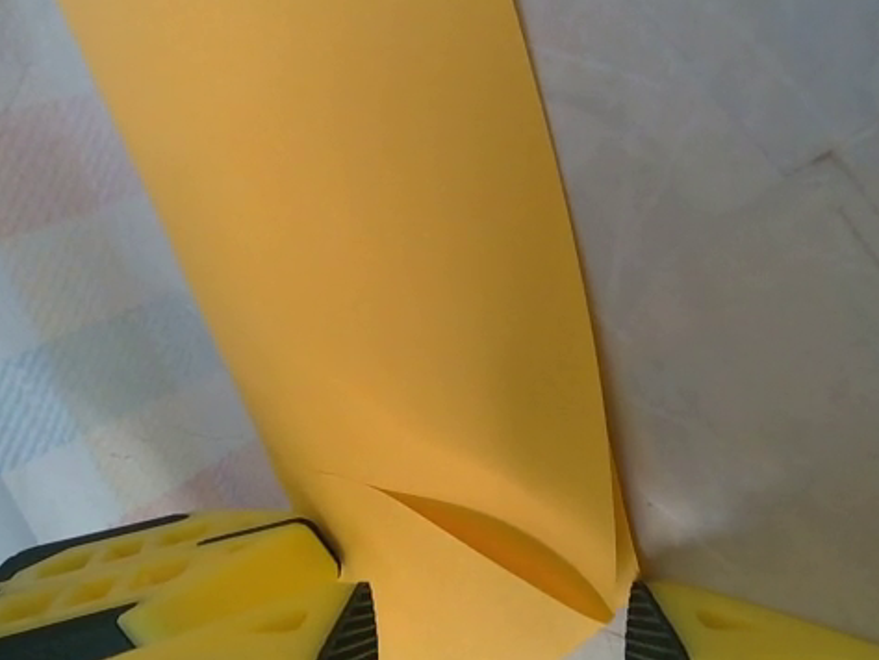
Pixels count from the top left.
(1) For alignment with the orange-yellow paper sheet located at x=308, y=62, is a left correction of the hand required? Write 1 for yes and 0 for no.
Solution: 1
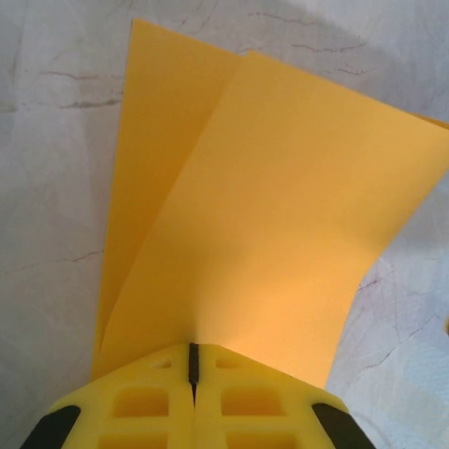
(2) For alignment with the orange-yellow paper sheet located at x=266, y=181, is a left correction of the hand required? Write 1 for yes and 0 for no.
Solution: 0
